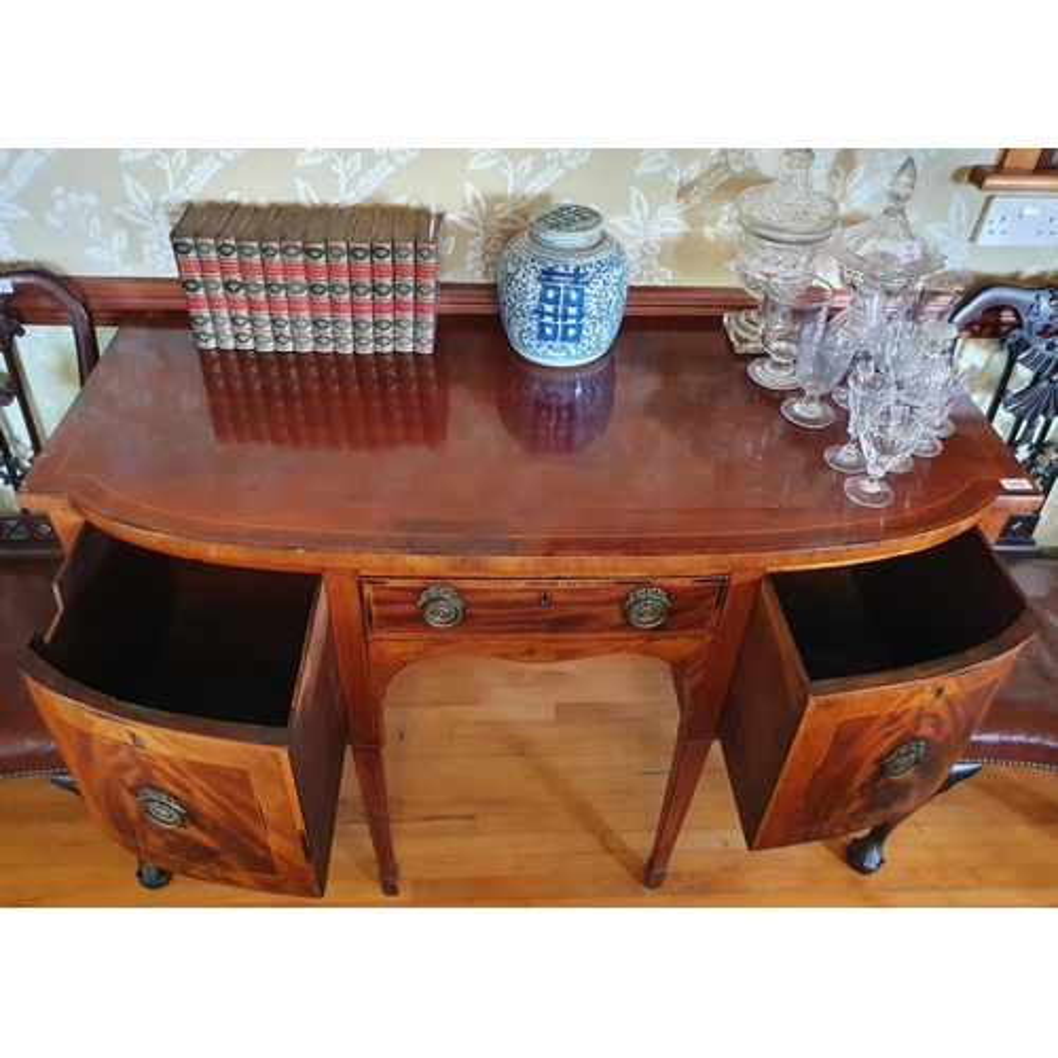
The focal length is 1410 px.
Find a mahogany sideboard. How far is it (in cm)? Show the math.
Position in the image: (496, 559)
Endpoints: (64, 576), (1012, 585)
Size in pixels = √((1012 − 64)² + (585 − 576)²) = 948 px
Real size ≈ 123.8 cm
Depth = focal length × real size / size in pixels = 1410 × 123.8 / 948 = 184.1 cm
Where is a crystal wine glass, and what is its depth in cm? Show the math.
Position in the image: (788, 326)
Endpoints: (767, 388), (809, 274)
Size in pixels = √((809 − 767)² + (388 − 274)²) = 121 px
Real size ≈ 17.5 cm
Depth = focal length × real size / size in pixels = 1410 × 17.5 / 121 = 203.9 cm
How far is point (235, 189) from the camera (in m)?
2.019
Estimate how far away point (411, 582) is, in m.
1.777
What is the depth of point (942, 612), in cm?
195.3
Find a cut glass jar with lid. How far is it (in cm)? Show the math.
Position in the image: (777, 235)
Endpoints: (735, 348), (811, 151)
Size in pixels = √((811 − 735)² + (348 − 151)²) = 211 px
Real size ≈ 29.7 cm
Depth = focal length × real size / size in pixels = 1410 × 29.7 / 211 = 198.5 cm
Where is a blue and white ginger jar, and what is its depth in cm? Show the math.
Position in the image: (563, 286)
Endpoints: (557, 365), (570, 204)
Size in pixels = √((570 − 557)² + (365 − 204)²) = 162 px
Real size ≈ 22.2 cm
Depth = focal length × real size / size in pixels = 1410 × 22.2 / 162 = 193.2 cm
